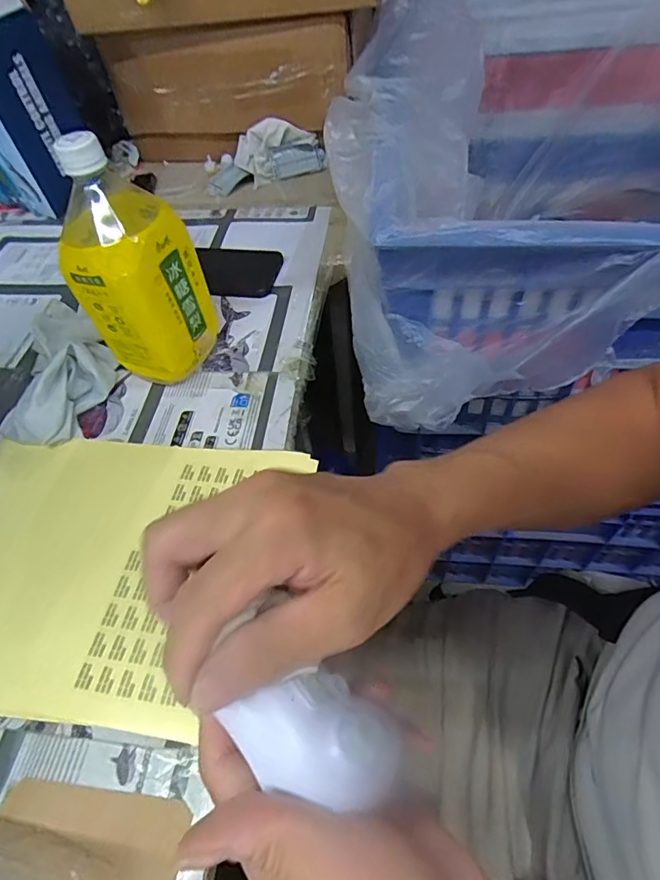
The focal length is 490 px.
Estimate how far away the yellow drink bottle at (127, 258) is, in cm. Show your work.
Endpoints: (54, 145), (202, 364)
Real size ≈ 22.4 cm
Apparent size = √((202 - 54)² + (364 - 145)²) = 264 px
Depth = focal length × real size / apparent size = 490 × 22.4 / 264 = 41.6 cm
